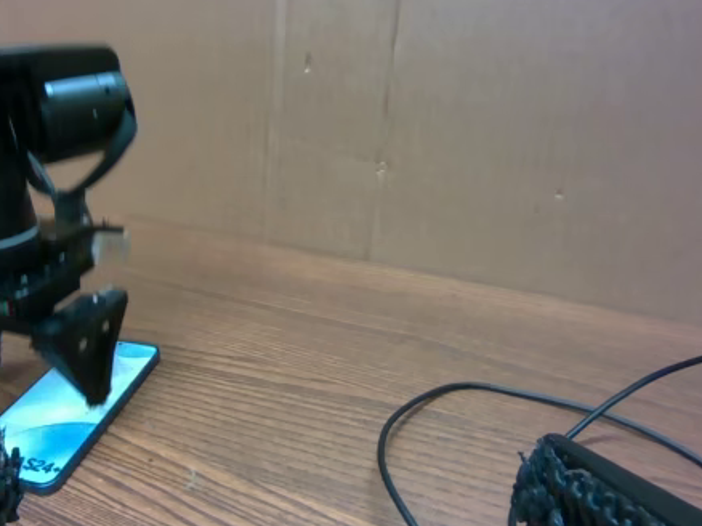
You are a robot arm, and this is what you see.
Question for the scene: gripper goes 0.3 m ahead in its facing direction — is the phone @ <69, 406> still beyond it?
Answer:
nope
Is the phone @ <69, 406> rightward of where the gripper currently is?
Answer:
nope
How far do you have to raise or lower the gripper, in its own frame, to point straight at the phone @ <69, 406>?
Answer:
down 0.174 m
